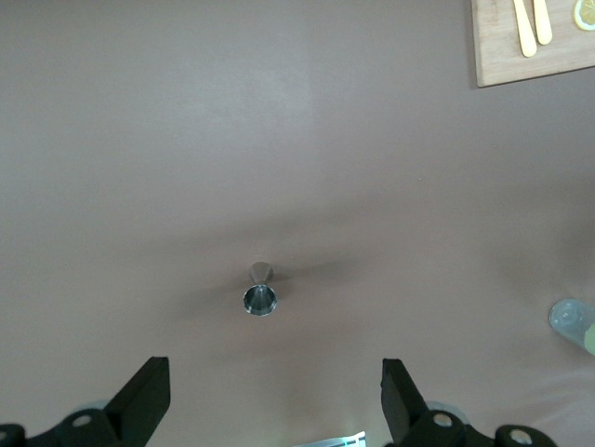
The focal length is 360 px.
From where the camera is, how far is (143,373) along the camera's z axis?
14.1 centimetres

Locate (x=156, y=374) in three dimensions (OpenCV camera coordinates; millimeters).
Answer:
(-55, 56, 136)

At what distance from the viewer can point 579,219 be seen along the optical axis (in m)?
0.652

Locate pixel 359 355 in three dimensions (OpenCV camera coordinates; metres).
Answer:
(0.110, 0.239, 0.674)

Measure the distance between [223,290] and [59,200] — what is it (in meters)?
0.292

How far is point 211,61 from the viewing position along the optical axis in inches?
21.06

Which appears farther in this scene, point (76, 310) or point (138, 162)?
point (76, 310)

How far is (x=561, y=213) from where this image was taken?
0.647m

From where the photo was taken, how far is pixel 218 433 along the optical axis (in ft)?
2.234

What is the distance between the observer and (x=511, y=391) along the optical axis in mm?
726

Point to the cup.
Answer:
[261,291]

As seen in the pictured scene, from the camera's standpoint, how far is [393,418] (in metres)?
0.130

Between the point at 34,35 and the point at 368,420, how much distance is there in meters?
0.852

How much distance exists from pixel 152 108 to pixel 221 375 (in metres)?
0.471

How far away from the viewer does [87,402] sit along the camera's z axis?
0.639 metres

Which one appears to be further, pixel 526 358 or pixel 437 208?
pixel 526 358

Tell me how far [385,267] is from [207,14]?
1.610 ft

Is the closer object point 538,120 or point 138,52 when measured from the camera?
point 138,52
